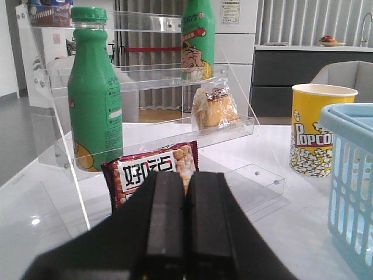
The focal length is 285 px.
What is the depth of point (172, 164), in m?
0.393
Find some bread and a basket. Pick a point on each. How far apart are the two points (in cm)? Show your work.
Bread: pixel (215, 111), depth ≈ 50.3 cm
Basket: pixel (349, 175), depth ≈ 34.7 cm
Gap in the image plane ≈ 16.9 cm
Depth gap = 50.3 − 34.7 = 15.6 cm
Distance = √(gap in the image plane² + depth gap²) = √(16.9² + 15.6²) = 23.0 cm
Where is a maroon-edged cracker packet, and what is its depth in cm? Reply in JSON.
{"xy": [138, 168], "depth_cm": 36.3}
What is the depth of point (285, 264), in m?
0.367
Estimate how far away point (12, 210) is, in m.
0.468
